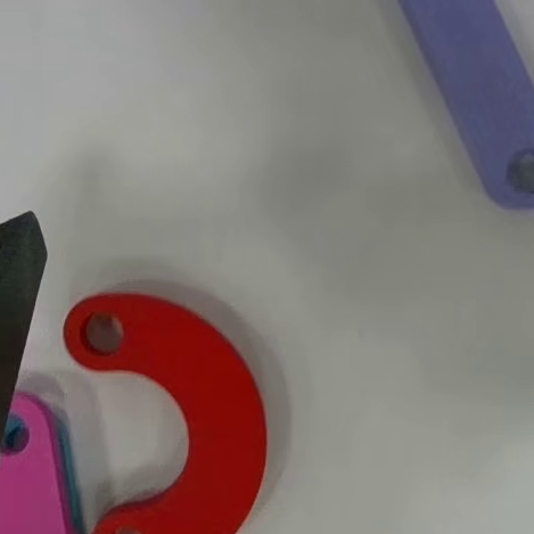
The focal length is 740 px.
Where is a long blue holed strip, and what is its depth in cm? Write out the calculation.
Location: (495, 106)
Opposite edges: (421, 49), (499, 12)
Apparent size = √((499 - 421)² + (49 - 12)²) = 86 px
Physical size ≈ 1.9 cm
Distance from the camera = focal length · physical size / apparent size = 740 · 1.9 / 86 = 16.3 cm
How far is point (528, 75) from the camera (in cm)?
16.3
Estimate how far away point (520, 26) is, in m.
0.169
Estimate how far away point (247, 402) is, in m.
0.167
